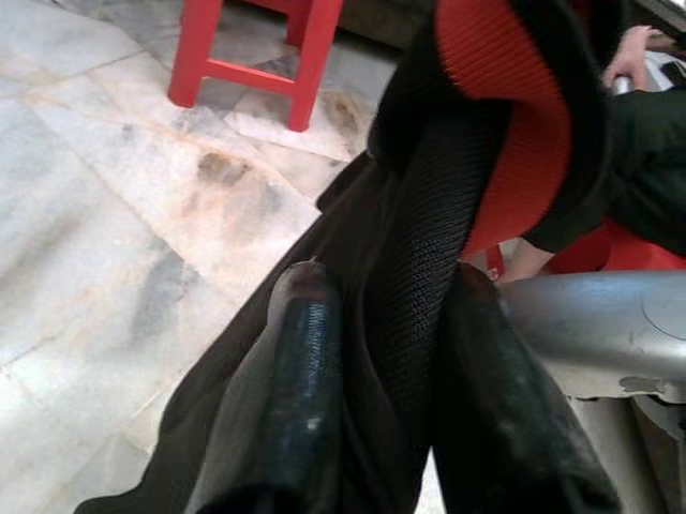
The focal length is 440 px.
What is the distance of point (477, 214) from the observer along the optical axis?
0.08 metres

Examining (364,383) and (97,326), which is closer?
(364,383)

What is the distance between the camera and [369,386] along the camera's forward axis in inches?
2.63

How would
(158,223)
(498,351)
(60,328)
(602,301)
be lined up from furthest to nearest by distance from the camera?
1. (158,223)
2. (60,328)
3. (602,301)
4. (498,351)

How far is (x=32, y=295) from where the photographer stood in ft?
2.30

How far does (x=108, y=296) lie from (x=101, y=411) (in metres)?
0.19

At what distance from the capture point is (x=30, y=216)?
0.76 metres

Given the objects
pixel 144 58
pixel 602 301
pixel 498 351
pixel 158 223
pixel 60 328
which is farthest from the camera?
pixel 144 58

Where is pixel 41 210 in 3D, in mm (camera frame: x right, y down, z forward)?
(-548, -82, 768)

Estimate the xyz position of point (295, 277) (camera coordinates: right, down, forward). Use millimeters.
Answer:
(-9, 4, 77)

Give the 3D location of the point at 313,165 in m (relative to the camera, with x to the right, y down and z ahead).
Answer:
(-0.088, -0.233, 1.108)

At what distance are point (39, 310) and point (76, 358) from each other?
101mm

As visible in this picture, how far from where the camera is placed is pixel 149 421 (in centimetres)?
69.4

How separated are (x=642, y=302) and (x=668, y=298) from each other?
0.59 inches

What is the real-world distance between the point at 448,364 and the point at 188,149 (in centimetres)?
99.7

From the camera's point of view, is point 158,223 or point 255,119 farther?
point 255,119

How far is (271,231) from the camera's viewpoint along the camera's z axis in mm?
954

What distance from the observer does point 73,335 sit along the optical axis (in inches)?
27.57

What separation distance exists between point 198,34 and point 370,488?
0.98 m

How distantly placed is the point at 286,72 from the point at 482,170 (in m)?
1.24

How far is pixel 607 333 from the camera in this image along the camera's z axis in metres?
0.29

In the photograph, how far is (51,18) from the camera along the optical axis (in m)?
0.96
